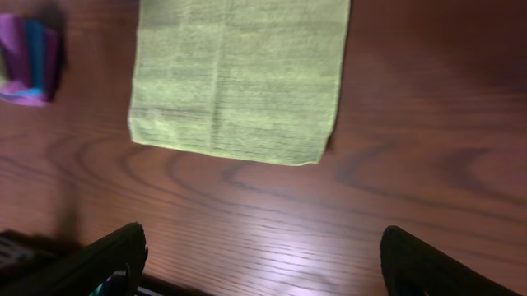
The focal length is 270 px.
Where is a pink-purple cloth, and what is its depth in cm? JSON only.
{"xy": [28, 41], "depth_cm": 44.9}
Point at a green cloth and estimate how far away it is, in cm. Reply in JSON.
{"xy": [236, 74], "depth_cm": 32.9}
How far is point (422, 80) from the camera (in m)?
0.248
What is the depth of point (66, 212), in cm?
46.8
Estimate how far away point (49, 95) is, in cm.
48.6
